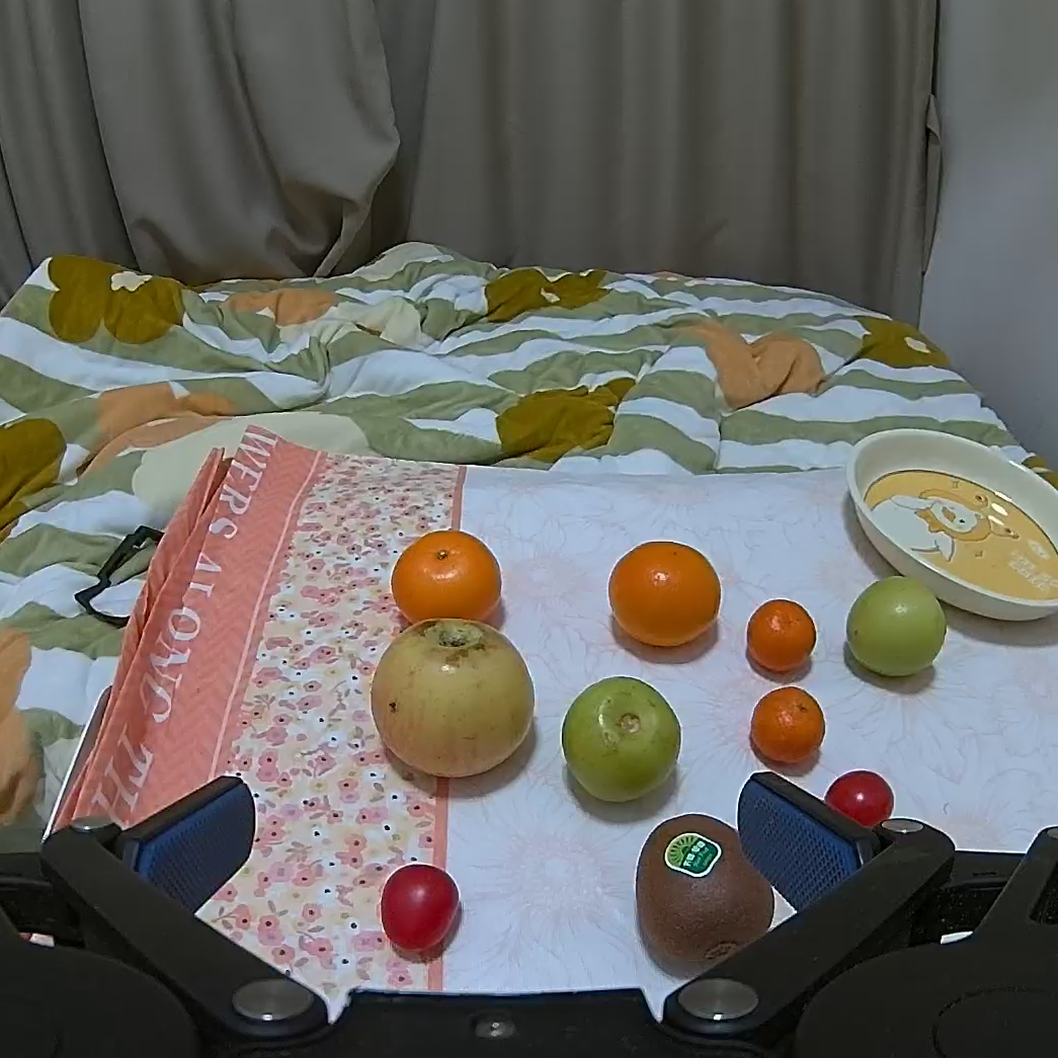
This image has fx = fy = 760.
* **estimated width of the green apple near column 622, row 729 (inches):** 2.0
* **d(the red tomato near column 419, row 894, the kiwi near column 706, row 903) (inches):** 4.3
